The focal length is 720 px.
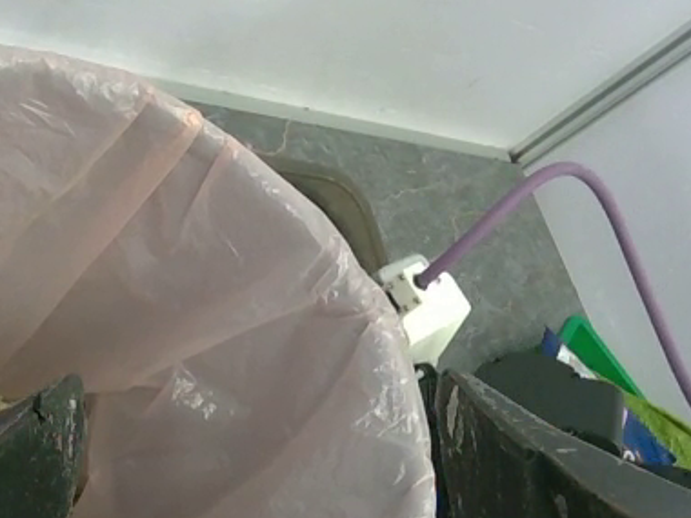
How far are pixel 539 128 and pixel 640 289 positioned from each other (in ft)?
0.869

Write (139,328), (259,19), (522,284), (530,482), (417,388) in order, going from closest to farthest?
(530,482)
(417,388)
(139,328)
(259,19)
(522,284)

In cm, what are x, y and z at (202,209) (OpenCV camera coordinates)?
(-5.6, -1.9, 27.4)

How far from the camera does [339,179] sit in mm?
571

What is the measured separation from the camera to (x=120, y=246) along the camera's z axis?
29.2 centimetres

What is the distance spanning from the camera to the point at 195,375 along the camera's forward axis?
0.983 feet

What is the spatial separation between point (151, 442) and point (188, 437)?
0.019 meters

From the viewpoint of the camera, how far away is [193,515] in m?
0.296

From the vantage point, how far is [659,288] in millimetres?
933

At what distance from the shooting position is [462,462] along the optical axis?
0.129 metres

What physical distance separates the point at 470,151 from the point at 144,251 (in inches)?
28.90

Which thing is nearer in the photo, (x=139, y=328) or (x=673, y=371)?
(x=139, y=328)

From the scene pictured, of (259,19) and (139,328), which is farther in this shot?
(259,19)

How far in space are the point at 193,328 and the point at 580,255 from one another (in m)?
0.801

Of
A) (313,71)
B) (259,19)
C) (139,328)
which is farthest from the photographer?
(313,71)

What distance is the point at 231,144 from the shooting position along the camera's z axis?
26.4 cm

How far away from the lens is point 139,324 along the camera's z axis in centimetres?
31.3

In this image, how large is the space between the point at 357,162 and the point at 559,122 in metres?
0.369

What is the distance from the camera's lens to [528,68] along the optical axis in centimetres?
88.6

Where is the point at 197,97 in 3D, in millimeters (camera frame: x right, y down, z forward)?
(-144, -156, 685)

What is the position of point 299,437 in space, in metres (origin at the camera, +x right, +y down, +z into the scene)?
(-0.018, 0.069, 0.271)

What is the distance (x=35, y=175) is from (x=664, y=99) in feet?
2.861

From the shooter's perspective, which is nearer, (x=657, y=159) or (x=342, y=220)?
(x=342, y=220)
